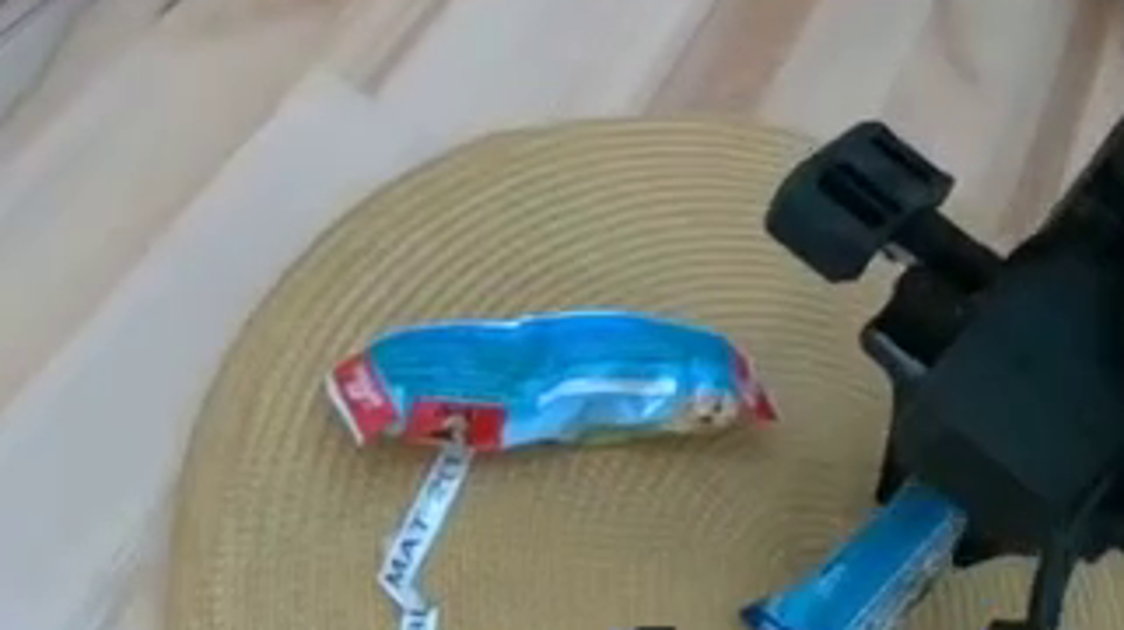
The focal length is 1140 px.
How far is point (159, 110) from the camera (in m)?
0.338
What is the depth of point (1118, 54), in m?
0.550
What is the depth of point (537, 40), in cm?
40.8
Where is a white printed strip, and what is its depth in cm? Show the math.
Position in the image: (442, 477)
Endpoints: (399, 605), (444, 451)
Span in pixels = √((444 - 399)² + (605 - 451)²) = 160 px
Physical span ≈ 4.7 cm
Distance from the camera = focal length · physical span / span in pixels = 1140 · 4.7 / 160 = 33.5 cm
